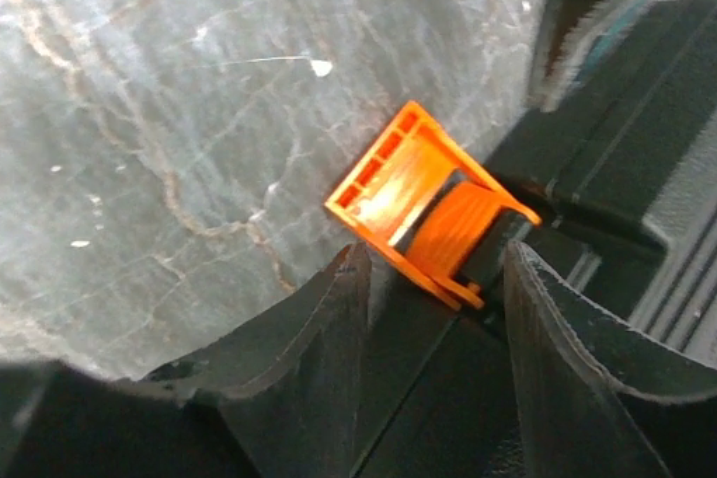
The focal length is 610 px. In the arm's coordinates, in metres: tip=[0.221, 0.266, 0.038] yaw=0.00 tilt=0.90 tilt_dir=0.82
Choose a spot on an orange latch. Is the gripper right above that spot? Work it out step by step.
Orange latch: pixel (413, 159)
Spot straight below the gripper: (387, 233)
Gap right in the picture ≈ 0.010 m
Gap up in the picture ≈ 0.019 m
Picture right, in the arm's axes = (cos(yaw), sin(yaw)) = (cos(0.00), sin(0.00)) = (1.000, 0.000)
Picture up, in the arm's axes = (-sin(yaw), cos(yaw)) = (0.000, 1.000)
Move = gap right × picture right + gap up × picture up = 0.010 × (1.000, 0.000) + 0.019 × (0.000, 1.000) = (0.010, 0.019) m
New position = tip + move = (0.221, 0.266) + (0.010, 0.019) = (0.231, 0.285) m
Distance to move = √(0.010² + 0.019²) = 0.021 m
Lined up (within 0.02 m)? 0.021 ≥ 0.02, so no
